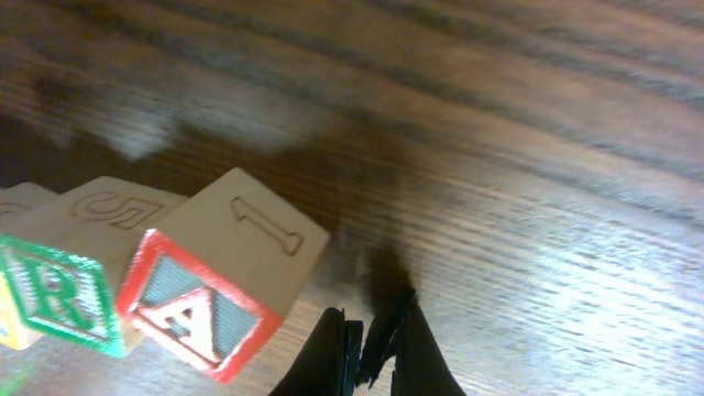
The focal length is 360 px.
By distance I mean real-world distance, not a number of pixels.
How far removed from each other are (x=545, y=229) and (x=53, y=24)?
0.125 m

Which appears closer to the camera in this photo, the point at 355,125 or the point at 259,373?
the point at 355,125

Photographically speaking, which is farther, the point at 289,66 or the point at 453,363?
the point at 453,363

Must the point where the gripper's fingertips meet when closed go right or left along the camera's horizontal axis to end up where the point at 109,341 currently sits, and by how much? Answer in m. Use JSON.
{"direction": "left", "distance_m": 0.055}

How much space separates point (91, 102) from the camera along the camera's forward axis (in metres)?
0.093

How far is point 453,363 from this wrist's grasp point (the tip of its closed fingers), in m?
0.033

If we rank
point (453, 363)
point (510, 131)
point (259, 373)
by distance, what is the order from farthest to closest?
point (259, 373) → point (453, 363) → point (510, 131)

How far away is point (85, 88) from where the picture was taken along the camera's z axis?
9.1 centimetres

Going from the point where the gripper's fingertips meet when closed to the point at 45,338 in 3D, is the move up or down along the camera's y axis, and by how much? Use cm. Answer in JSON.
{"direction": "down", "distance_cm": 2.5}

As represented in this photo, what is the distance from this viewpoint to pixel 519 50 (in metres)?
0.065

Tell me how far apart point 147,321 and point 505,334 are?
86mm

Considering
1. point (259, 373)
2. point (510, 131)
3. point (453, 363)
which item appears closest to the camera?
point (510, 131)

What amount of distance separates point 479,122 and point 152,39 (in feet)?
0.247

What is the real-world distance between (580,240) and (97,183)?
0.392 ft

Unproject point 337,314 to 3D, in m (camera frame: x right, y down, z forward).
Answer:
(-0.003, 0.028, 0.084)

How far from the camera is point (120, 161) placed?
0.324ft

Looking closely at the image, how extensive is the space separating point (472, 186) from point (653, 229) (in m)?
0.037

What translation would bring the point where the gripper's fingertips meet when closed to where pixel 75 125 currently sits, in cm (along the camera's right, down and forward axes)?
(-7.5, -5.4, 0.2)

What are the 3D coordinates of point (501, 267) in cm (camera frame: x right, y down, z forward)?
(3.6, 1.7, 8.5)

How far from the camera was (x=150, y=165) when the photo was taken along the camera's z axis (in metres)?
0.097

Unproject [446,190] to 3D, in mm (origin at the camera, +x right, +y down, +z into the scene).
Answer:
(22, -1, 80)

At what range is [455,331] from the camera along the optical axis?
0.315 feet

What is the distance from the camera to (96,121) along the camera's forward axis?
95 millimetres

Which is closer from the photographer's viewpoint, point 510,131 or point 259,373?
point 510,131

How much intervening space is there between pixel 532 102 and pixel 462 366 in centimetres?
7.4

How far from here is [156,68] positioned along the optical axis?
0.084 meters

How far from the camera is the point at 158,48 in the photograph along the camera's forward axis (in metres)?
0.082
